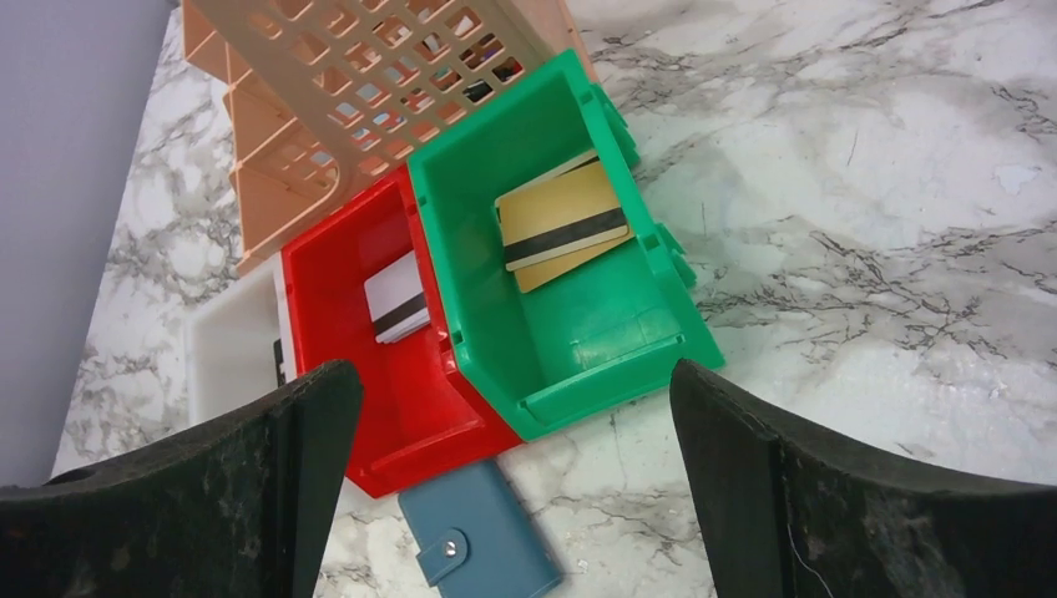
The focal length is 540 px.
The estimated length of the green bin located at [570, 348] is one hundred eighty-one millimetres.
The distance from the camera to the green bin located at [570, 348] is three hundred thirty-six millimetres.
The direct distance between the red bin located at [438, 401] and the green bin located at [570, 348] works out to one hundred six millimetres.
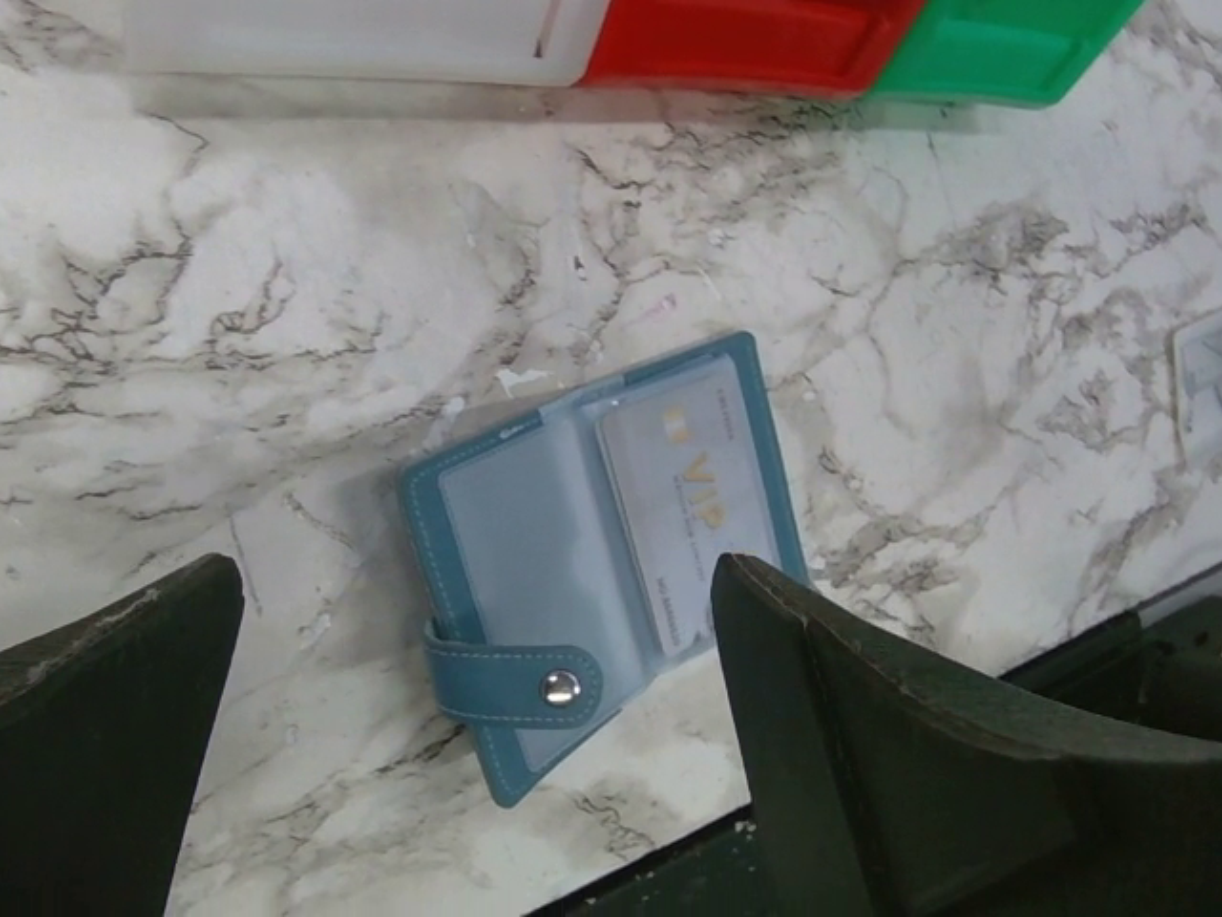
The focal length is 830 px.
The distance from the camera to the card holder located at [569, 554] is two hundred fifty-nine millimetres.
